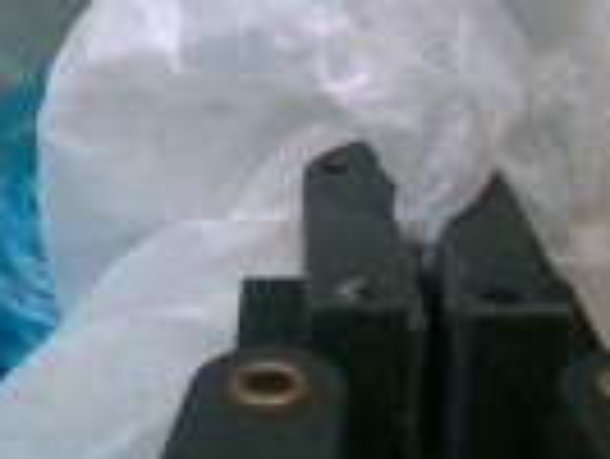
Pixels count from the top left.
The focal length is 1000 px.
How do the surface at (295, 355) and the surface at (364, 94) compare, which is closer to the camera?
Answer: surface at (295, 355)
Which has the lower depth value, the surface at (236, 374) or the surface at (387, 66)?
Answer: surface at (236, 374)
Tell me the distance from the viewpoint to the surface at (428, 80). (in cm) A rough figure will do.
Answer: 11
